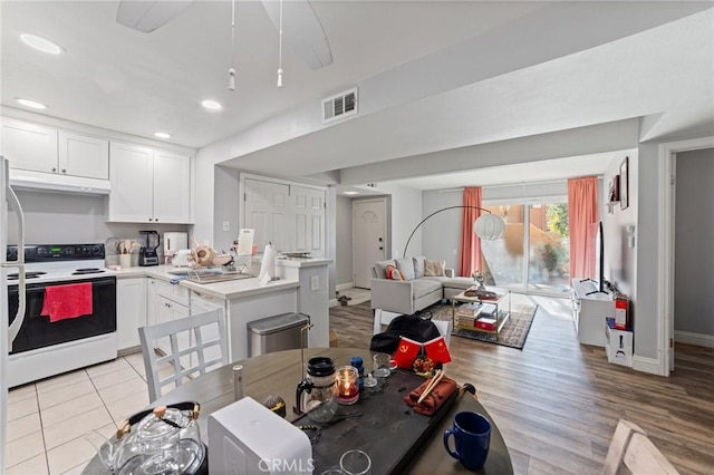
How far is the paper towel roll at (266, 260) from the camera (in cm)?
253.1
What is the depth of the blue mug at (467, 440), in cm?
71.0
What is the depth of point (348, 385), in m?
0.977
